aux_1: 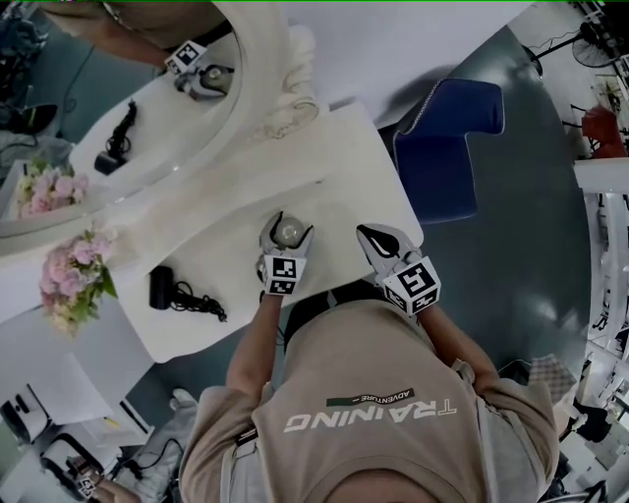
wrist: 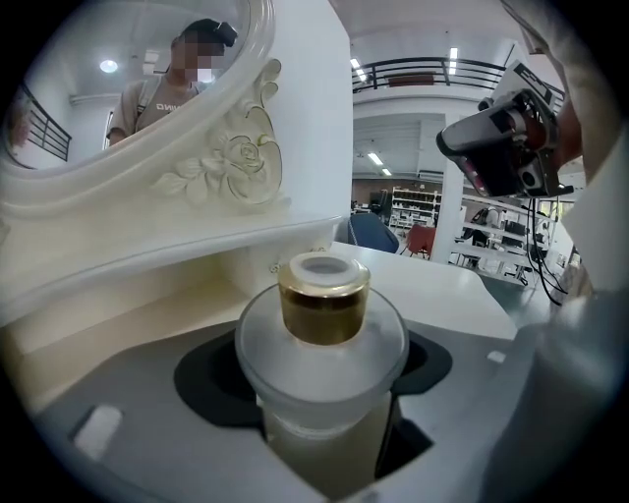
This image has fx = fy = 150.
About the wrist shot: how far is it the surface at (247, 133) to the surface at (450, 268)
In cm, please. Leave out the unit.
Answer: 47.5
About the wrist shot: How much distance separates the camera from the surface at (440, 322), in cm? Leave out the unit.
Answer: 12.3
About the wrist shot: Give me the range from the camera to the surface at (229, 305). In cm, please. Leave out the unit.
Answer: 15.0
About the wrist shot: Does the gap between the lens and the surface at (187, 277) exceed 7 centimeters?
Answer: yes
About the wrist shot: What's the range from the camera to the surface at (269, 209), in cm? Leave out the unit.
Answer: 27.4
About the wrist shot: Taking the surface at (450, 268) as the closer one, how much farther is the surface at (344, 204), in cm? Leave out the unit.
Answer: 46.0
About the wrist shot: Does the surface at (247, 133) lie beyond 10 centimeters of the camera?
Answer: yes
